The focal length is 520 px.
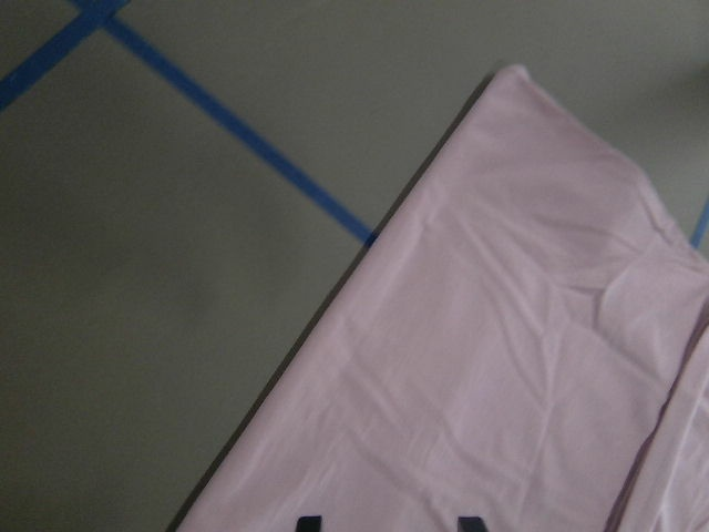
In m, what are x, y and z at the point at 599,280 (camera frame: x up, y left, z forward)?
(-0.008, -0.170, 0.357)

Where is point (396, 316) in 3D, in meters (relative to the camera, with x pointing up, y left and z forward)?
(-0.027, -0.024, 0.297)

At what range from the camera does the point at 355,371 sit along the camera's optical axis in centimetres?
28.3

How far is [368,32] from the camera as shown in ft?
0.987

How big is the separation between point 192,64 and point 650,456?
382 millimetres

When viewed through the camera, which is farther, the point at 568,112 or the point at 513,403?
the point at 568,112

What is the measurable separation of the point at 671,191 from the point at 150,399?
395 mm

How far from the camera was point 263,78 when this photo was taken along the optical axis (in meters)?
0.273

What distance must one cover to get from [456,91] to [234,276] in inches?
7.14

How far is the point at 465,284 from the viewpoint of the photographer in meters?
0.315

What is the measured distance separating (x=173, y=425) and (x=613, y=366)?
286mm

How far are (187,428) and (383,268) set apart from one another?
0.435ft

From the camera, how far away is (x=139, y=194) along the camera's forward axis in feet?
0.797

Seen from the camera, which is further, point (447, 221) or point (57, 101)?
point (447, 221)

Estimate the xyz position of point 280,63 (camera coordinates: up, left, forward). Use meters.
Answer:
(0.111, 0.040, 0.278)

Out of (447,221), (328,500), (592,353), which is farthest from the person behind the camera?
(592,353)

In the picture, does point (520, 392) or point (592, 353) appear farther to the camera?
point (592, 353)

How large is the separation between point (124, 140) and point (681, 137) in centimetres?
41.0

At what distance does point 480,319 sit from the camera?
315 millimetres

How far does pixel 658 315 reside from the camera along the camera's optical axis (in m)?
0.374

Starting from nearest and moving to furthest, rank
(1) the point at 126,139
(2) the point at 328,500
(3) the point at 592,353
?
(1) the point at 126,139 → (2) the point at 328,500 → (3) the point at 592,353

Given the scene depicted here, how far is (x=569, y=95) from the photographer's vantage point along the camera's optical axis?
363 millimetres

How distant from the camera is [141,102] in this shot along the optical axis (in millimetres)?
247
